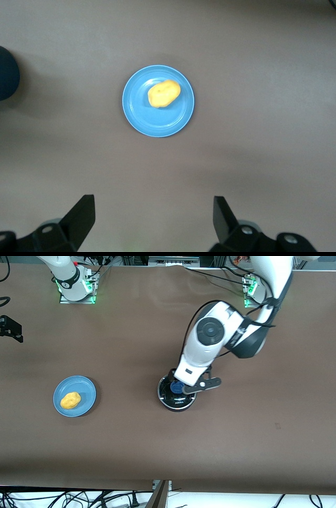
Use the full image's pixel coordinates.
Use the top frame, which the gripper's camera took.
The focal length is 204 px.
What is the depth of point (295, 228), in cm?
65.4
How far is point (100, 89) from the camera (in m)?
0.577
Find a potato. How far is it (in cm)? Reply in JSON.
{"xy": [163, 94], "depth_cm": 52.3}
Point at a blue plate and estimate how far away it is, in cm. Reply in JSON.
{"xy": [137, 119], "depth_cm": 58.1}
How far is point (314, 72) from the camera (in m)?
0.571
